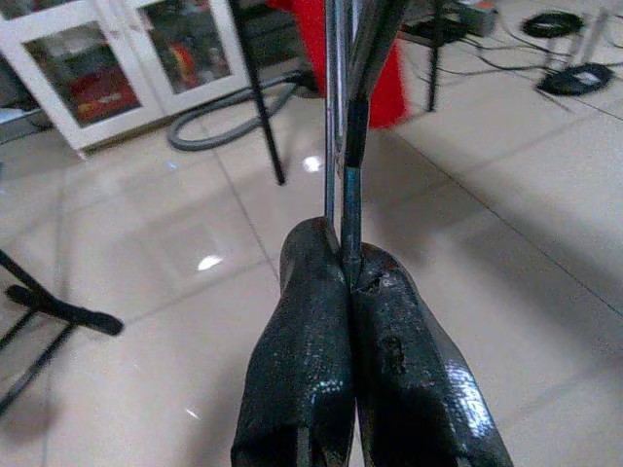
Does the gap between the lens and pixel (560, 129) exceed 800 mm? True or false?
True.
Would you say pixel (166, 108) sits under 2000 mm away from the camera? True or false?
True.
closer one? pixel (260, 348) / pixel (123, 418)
Pixel (260, 348).
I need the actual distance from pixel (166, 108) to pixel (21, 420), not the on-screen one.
About 1045 mm.
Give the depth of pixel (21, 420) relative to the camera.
About 802 mm.
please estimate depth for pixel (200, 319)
About 879 mm.
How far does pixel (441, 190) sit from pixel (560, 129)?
About 402 mm.
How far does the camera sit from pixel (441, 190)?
About 1003 mm.
